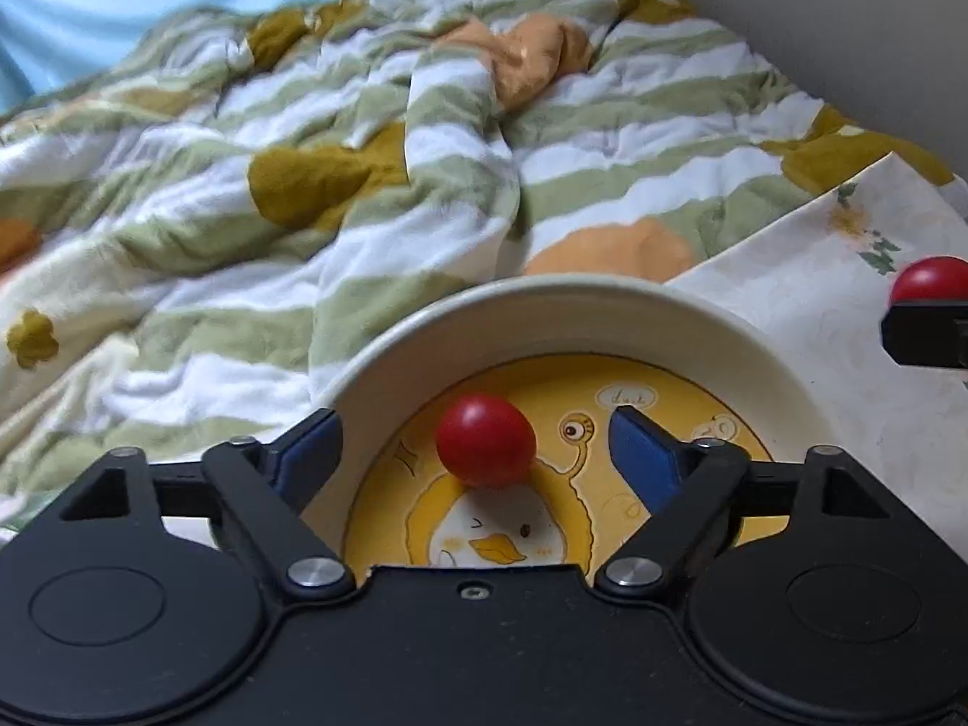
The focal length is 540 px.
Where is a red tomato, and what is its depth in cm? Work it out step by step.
Position in the image: (484, 437)
Endpoints: (435, 440), (535, 440)
Size in pixels = 535 - 435 = 100 px
Physical size: about 3.2 cm
Depth = focal length * physical size / size in pixels = 540 * 3.2 / 100 = 17.3 cm
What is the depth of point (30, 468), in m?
0.37
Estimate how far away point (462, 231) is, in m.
0.43
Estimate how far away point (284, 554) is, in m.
0.06
